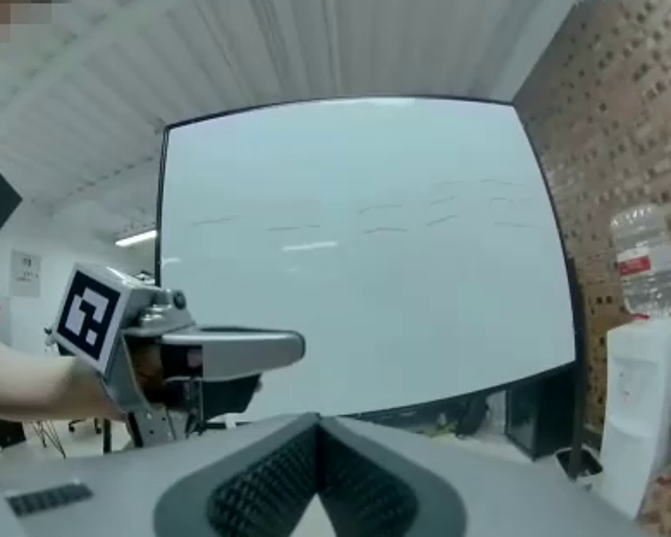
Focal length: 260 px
Looking through the camera, the whiteboard seen at x=363, y=255 is about 64.6 cm away.
Straight-line distance, the spot at pixel x=327, y=334 to the whiteboard seen at x=363, y=255: 21.4 cm.
The distance from the camera to the spot at pixel x=327, y=334 is 60.9 cm.
The spot at pixel x=240, y=104 appears at a camera distance of 198.1 cm.
Of the spot at pixel x=148, y=260 and the spot at pixel x=126, y=102, nearest the camera position is the spot at pixel x=126, y=102.
From where the picture was taken, the spot at pixel x=319, y=386 is about 58.6 cm away.
The spot at pixel x=463, y=210 is at a depth of 67.8 cm.
The spot at pixel x=375, y=164 sits 69.1 cm from the camera.
